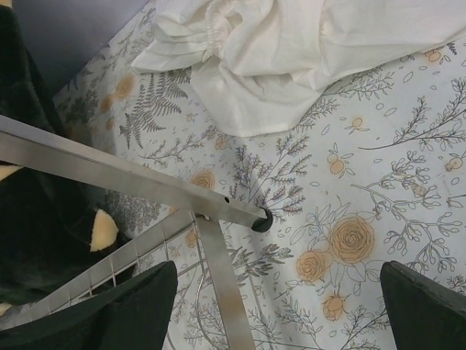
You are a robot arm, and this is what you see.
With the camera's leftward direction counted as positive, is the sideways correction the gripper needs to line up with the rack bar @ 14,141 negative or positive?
positive
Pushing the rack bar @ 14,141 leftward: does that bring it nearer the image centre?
no
